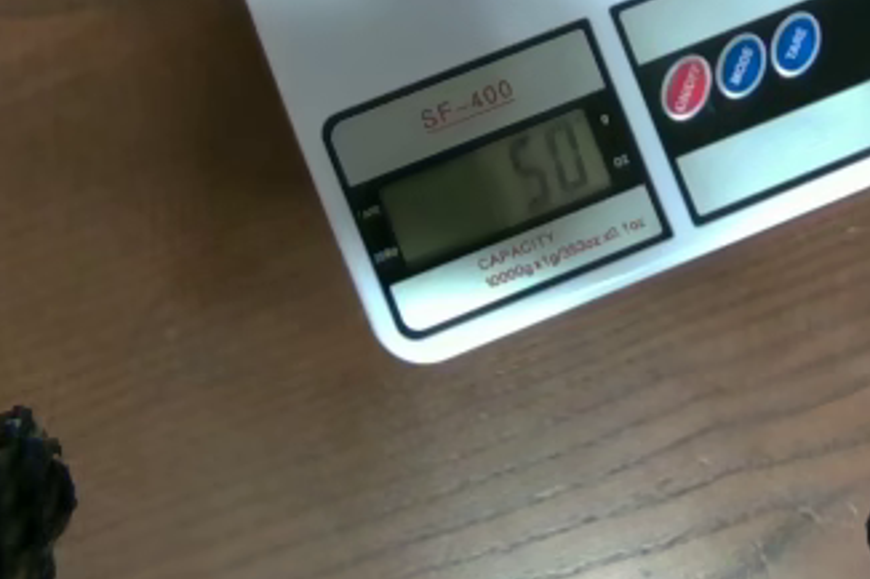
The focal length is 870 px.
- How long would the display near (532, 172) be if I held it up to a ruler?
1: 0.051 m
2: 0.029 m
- 1
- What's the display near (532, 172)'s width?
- 0.019 m.
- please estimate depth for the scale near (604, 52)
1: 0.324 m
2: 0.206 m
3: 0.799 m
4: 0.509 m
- 2
